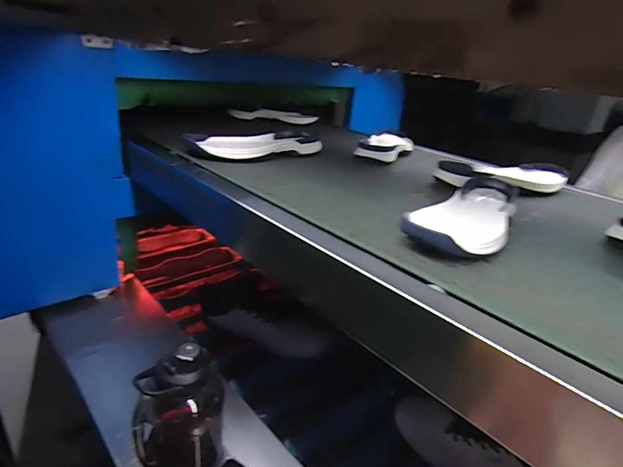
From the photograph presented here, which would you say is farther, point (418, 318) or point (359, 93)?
point (359, 93)

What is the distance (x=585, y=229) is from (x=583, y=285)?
255mm

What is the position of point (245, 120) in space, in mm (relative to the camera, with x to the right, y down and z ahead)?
(-226, -390, 1348)

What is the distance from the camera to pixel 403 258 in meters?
0.52

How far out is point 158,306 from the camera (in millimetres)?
1219

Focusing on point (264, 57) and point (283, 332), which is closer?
point (283, 332)

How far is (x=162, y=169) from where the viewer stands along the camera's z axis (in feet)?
3.32

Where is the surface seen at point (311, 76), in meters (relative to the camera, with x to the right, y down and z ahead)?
(0.001, -0.504, 1.252)

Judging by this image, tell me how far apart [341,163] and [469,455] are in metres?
0.65

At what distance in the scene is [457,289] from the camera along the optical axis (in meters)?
0.45

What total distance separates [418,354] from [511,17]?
0.73 meters

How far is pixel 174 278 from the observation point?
1327 millimetres

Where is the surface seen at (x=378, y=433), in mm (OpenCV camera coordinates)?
(136, 409, 800)

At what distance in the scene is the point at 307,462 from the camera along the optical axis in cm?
75.1

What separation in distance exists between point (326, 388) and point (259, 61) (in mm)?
866

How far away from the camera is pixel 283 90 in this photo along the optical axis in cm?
135.0

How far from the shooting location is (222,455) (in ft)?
2.13

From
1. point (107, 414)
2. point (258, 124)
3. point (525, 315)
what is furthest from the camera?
point (258, 124)

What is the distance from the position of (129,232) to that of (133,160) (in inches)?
10.54

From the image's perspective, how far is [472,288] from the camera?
453 millimetres

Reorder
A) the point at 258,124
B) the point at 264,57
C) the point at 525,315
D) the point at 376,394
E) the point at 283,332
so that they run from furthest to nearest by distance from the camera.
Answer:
the point at 258,124 > the point at 264,57 > the point at 283,332 > the point at 376,394 > the point at 525,315

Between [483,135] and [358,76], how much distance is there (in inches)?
33.83

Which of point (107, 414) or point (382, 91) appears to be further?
point (382, 91)
